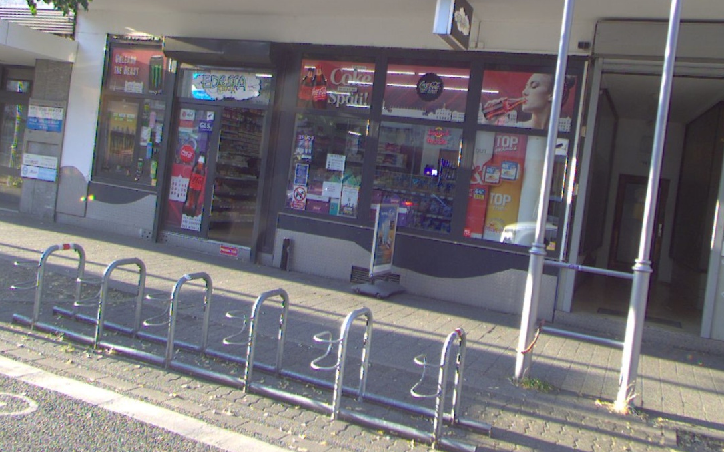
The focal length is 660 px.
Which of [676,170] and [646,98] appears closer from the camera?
[646,98]

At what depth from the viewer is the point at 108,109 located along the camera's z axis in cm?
1147

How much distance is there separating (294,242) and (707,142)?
6895mm

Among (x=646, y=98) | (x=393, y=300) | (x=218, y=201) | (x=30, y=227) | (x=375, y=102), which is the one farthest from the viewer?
(x=218, y=201)

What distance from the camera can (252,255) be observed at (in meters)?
9.98

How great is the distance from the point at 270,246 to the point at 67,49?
5.11 metres

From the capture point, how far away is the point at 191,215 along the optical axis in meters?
10.5

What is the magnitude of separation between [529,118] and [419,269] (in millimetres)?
2423

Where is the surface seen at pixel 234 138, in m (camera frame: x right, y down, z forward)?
(-3.01, -1.99, 15.41)

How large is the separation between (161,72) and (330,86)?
3194 mm

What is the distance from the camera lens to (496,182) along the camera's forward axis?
8.59 metres

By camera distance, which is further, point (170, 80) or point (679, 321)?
point (170, 80)

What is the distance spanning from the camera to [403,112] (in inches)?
357

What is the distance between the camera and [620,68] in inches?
312

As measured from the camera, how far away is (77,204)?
11.5m

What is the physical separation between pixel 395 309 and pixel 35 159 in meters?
7.61

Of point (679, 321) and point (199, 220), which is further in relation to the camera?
point (199, 220)

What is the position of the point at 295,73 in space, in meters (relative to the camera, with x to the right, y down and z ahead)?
(-0.99, -2.20, 9.73)

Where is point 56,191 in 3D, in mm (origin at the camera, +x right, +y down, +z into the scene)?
(-5411, -598, 11707)

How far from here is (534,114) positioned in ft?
27.3

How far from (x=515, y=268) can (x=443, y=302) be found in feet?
3.41

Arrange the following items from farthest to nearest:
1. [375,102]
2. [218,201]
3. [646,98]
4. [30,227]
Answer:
[218,201] → [30,227] → [646,98] → [375,102]

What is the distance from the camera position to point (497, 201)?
339 inches
